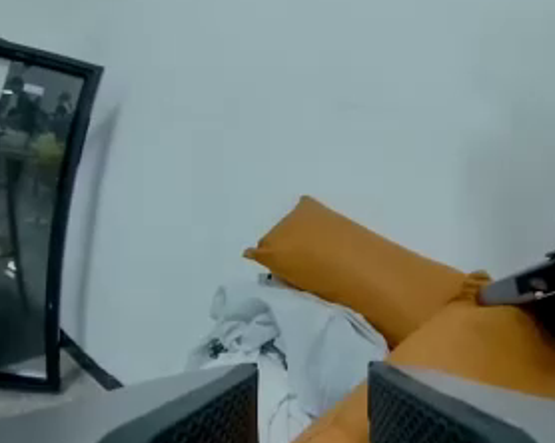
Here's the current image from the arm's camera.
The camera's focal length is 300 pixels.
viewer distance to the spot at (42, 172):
0.76 m
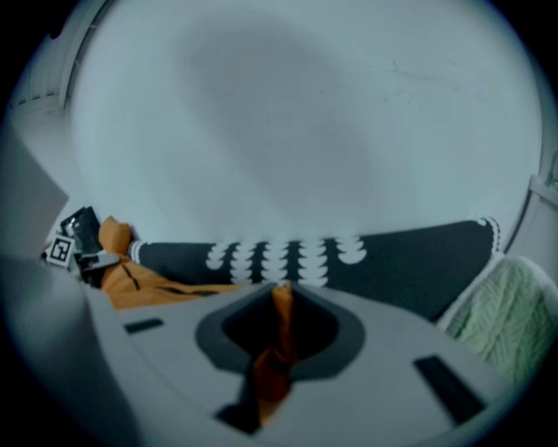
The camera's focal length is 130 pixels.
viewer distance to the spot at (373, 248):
0.20 m
